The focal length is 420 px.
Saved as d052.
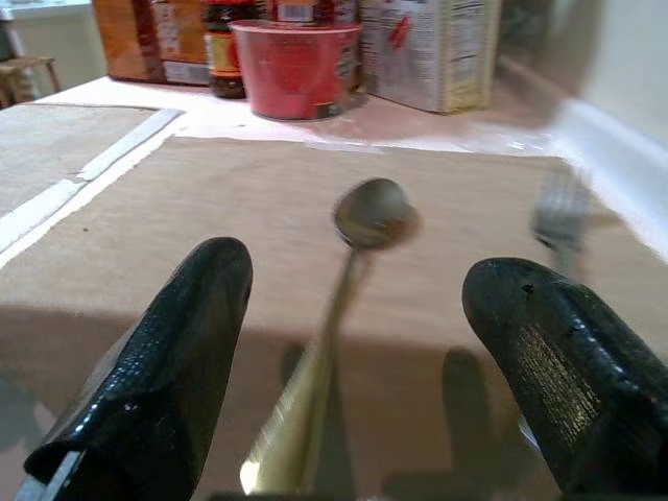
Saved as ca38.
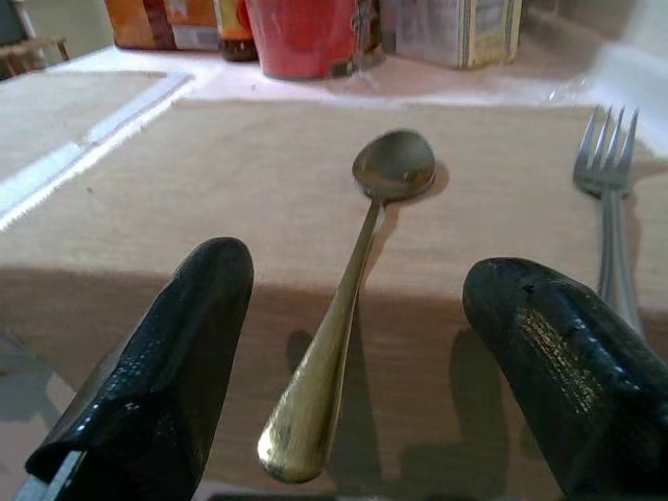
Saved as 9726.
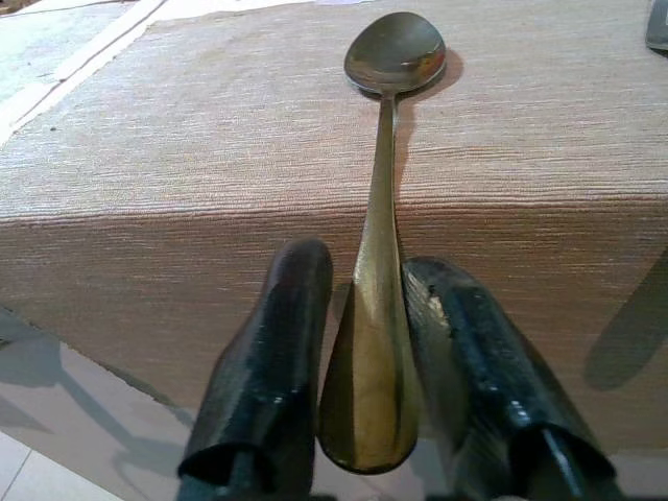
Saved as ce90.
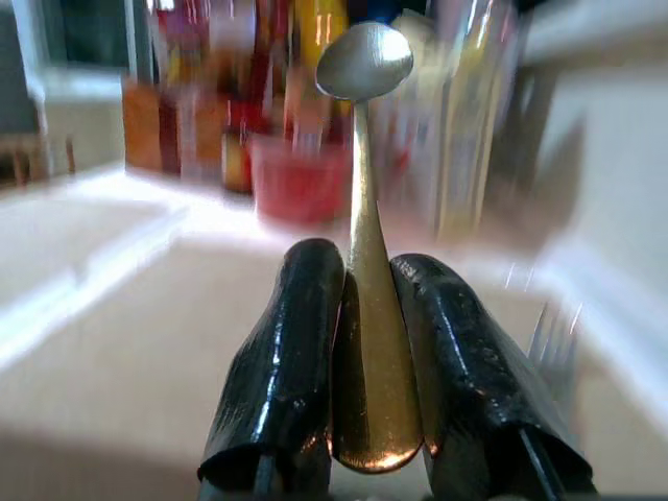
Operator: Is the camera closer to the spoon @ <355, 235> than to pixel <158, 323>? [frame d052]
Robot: no
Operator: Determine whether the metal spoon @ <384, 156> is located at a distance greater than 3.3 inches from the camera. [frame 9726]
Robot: yes
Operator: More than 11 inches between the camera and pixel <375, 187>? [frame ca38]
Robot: no
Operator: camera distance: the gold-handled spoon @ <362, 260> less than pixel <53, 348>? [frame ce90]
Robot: yes
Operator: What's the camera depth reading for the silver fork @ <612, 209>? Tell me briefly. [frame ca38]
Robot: 7.3 inches from the camera.
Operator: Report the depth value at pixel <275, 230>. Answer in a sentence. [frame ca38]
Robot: That's 7.4 inches.
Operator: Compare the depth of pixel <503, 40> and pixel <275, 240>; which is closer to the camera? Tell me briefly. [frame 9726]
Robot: Pixel <275, 240>.
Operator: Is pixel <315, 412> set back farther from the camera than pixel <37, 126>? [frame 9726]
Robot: no
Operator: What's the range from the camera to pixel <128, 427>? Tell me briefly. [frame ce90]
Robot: Depth: 7.1 inches.
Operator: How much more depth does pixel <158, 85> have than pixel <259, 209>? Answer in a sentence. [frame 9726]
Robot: Pixel <158, 85> is farther by 3.5 inches.
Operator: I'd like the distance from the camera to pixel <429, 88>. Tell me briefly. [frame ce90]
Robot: Approximately 17.1 inches.
